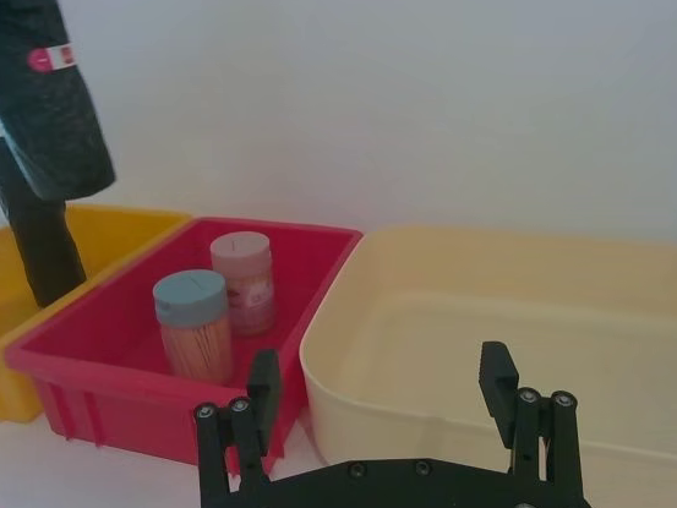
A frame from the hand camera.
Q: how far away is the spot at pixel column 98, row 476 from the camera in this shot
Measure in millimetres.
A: 302 millimetres
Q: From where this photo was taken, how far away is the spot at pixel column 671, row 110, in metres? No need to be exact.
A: 0.42 metres
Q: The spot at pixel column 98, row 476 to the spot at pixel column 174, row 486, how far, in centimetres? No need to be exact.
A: 5 centimetres
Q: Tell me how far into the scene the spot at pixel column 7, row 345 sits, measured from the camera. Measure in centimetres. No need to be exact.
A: 31 centimetres
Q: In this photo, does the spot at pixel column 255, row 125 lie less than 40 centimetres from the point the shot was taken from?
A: No
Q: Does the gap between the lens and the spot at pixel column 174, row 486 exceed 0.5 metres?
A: No
